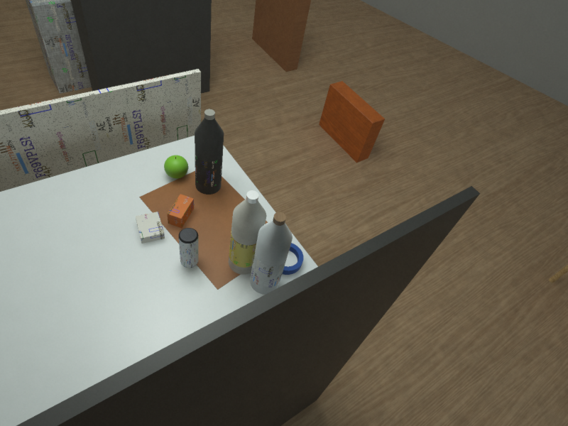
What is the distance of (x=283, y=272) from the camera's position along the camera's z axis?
1.233 metres

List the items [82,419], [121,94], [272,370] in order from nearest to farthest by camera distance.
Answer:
1. [82,419]
2. [272,370]
3. [121,94]

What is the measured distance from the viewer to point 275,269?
109.0 centimetres

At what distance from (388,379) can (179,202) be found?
49.19 inches

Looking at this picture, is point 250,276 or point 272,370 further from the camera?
point 250,276

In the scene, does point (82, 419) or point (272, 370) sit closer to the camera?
point (82, 419)

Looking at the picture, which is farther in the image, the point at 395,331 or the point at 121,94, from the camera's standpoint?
the point at 395,331

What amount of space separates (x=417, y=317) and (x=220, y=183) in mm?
1282

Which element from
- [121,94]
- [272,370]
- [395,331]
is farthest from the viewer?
[395,331]

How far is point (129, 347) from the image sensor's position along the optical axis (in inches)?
40.89

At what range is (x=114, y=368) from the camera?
3.289ft

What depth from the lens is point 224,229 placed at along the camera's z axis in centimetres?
131.2

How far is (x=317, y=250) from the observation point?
7.320 feet

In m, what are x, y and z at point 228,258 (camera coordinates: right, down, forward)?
(-0.164, 0.136, 1.217)

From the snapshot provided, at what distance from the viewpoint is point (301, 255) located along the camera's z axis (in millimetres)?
1268

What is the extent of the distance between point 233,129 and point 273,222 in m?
1.882

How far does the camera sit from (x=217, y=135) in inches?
48.01

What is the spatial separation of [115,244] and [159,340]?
336mm

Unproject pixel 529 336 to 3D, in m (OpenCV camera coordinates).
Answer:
(1.259, 0.636, 2.096)

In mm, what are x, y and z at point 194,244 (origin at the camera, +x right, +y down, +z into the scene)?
(-247, 87, 1121)

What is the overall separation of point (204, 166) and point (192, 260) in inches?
12.04

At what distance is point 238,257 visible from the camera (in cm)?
115.3

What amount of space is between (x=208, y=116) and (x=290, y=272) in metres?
0.521
